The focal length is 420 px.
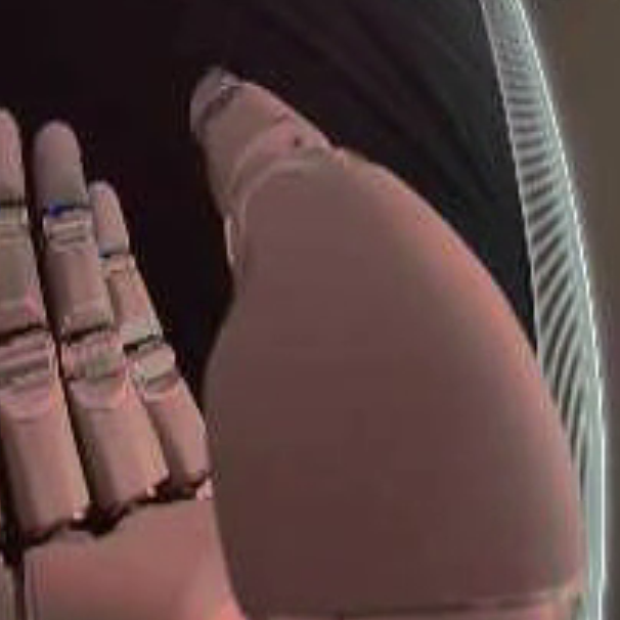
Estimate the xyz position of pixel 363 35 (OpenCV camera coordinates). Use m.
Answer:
(0.187, -0.675, 1.175)

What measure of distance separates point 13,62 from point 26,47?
0.045 metres

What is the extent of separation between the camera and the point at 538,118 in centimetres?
180.0

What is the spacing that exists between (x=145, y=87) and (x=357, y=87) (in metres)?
0.634

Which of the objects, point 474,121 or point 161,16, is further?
point 474,121

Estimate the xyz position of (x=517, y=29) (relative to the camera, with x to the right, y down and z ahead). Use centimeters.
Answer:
(118.5, -117.7, 193.5)

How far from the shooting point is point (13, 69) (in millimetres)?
501

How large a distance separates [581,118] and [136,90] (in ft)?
6.119

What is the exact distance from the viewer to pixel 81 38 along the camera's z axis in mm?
597

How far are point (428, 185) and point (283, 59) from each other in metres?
0.563

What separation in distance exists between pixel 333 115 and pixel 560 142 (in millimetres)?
1326

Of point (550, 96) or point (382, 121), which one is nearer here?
point (382, 121)

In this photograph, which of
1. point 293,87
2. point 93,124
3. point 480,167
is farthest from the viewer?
point 480,167

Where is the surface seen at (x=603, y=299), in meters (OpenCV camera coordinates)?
(1.172, -0.004, 1.457)

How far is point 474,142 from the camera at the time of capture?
1562 millimetres

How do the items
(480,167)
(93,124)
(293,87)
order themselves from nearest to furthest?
(93,124) < (293,87) < (480,167)

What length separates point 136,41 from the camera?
670mm

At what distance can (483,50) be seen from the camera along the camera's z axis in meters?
1.916

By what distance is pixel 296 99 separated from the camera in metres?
0.923

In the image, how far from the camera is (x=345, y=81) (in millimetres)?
1066

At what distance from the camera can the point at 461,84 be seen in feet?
5.266

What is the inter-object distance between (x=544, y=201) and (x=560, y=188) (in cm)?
8.5

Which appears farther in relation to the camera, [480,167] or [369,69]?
[480,167]
